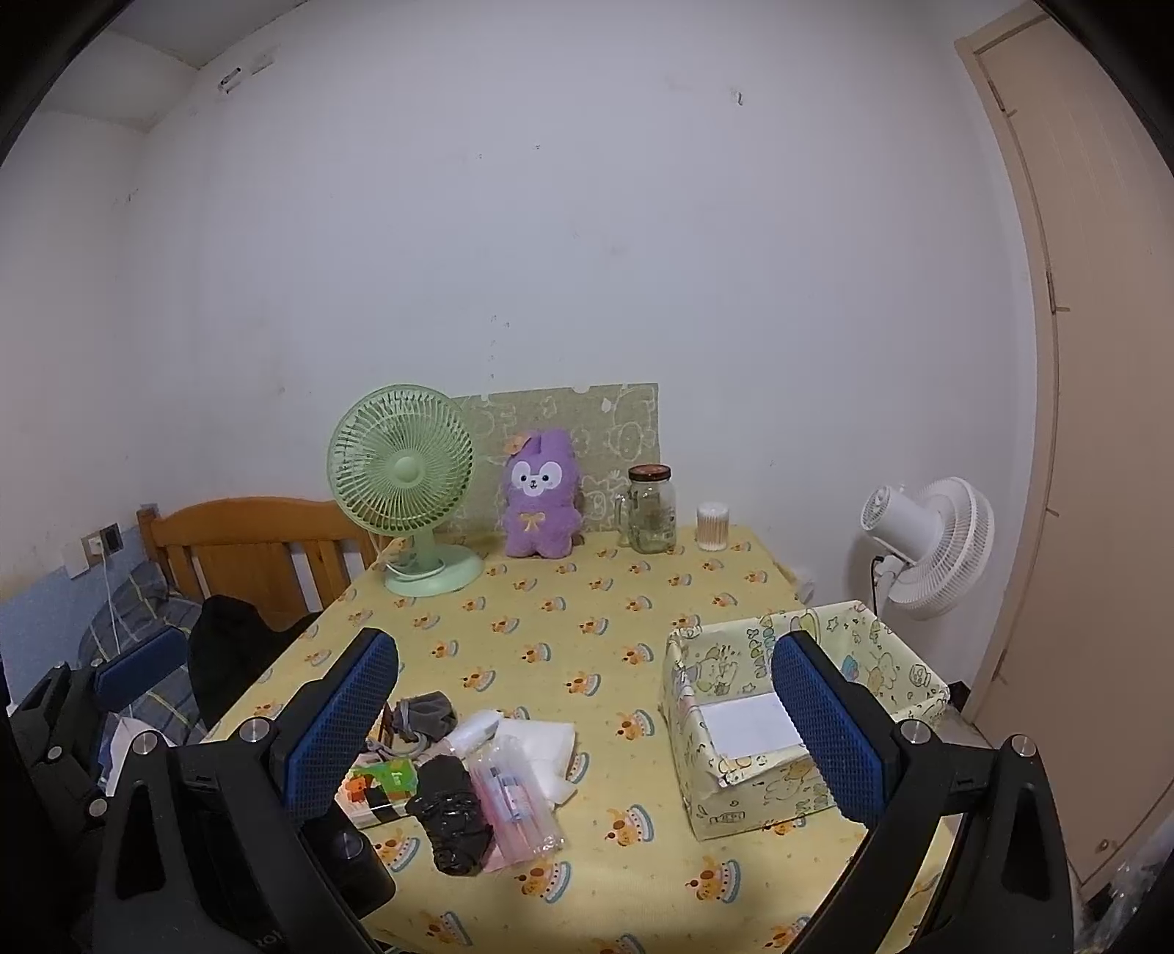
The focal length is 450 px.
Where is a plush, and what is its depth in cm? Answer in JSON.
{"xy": [540, 478], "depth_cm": 77.9}
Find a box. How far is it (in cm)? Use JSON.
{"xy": [723, 660], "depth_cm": 37.1}
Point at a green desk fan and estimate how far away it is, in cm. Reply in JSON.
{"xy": [401, 448], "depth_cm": 57.6}
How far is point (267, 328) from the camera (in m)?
0.78
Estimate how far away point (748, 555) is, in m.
0.73
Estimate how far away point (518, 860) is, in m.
0.25
